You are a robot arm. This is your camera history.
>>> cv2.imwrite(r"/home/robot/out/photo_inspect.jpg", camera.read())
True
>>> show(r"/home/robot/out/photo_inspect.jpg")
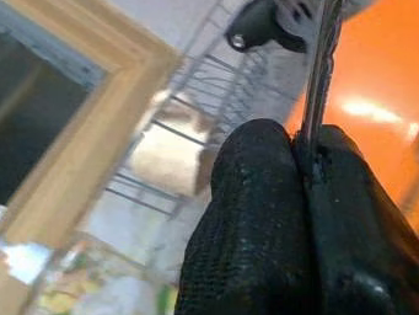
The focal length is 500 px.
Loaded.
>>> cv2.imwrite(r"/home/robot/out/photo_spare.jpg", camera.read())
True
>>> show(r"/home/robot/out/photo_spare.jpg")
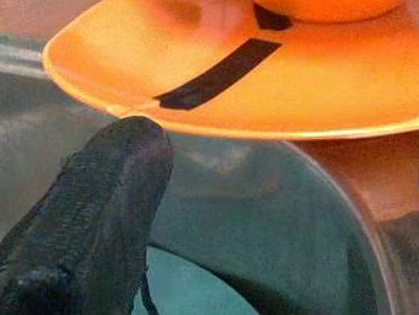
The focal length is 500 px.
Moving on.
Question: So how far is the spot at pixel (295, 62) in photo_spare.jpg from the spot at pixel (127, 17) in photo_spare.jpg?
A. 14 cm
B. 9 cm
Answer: B

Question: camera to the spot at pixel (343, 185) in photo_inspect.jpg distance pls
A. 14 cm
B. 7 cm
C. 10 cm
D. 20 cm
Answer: B

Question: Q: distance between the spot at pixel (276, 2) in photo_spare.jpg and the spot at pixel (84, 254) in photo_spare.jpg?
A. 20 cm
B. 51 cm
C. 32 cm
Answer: A

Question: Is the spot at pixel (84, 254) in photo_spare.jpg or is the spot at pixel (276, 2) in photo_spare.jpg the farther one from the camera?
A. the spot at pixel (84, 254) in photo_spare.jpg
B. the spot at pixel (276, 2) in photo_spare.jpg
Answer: B

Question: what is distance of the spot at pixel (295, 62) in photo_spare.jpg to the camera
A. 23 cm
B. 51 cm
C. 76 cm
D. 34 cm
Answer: A

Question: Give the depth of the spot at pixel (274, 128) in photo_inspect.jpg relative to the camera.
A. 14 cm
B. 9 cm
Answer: B

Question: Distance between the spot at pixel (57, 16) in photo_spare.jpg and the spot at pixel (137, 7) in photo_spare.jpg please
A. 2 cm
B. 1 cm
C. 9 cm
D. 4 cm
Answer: C

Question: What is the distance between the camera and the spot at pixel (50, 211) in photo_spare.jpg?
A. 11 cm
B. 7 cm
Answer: B

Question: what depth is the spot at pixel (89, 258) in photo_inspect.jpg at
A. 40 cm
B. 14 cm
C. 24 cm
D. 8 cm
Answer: A

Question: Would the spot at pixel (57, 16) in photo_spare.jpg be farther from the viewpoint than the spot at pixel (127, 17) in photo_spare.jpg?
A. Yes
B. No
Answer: A

